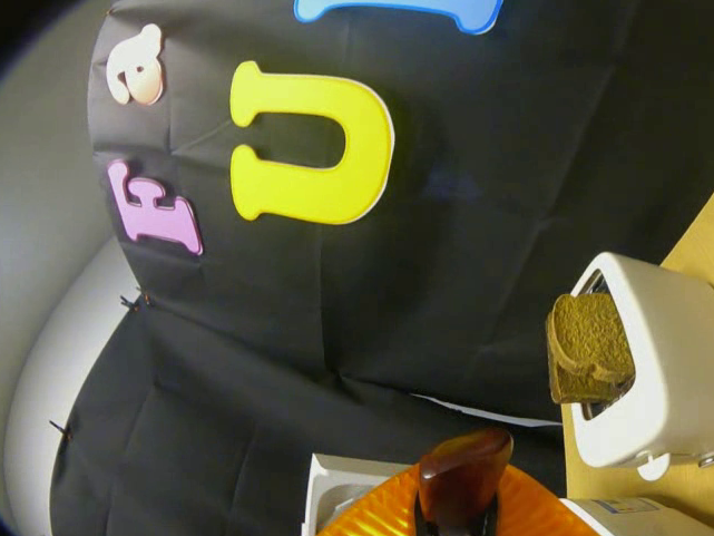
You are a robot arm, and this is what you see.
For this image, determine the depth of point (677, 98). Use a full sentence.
Looking through the camera, point (677, 98) is about 28.2 cm away.
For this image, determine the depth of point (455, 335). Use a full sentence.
Looking through the camera, point (455, 335) is about 67.2 cm away.
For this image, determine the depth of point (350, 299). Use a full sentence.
Looking through the camera, point (350, 299) is about 69.7 cm away.
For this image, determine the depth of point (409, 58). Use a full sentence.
Looking through the camera, point (409, 58) is about 41.1 cm away.
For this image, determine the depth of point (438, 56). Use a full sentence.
Looking through the camera, point (438, 56) is about 39.6 cm away.
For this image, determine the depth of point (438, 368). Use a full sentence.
Looking through the camera, point (438, 368) is about 73.9 cm away.
